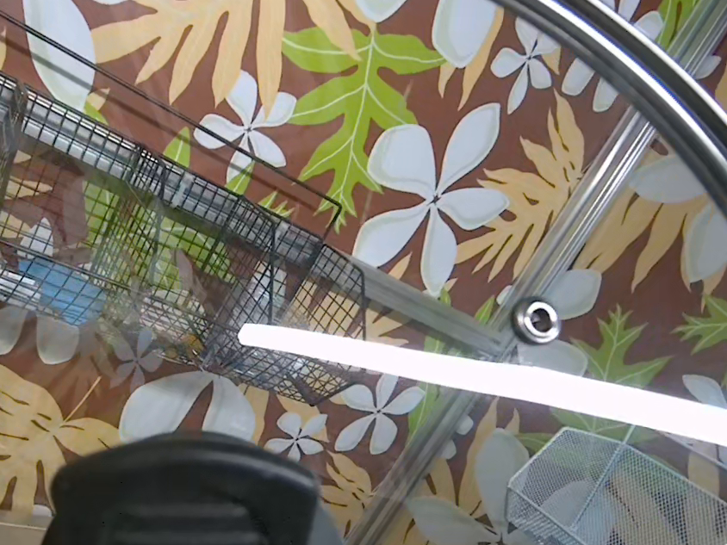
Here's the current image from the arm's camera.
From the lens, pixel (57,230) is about 19.0 inches away.
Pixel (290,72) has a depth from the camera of 22.9 inches.
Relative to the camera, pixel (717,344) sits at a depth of 29.4 inches.
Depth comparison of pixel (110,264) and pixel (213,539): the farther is pixel (110,264).
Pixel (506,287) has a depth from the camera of 35.8 inches.
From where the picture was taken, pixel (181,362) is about 24.0 inches away.
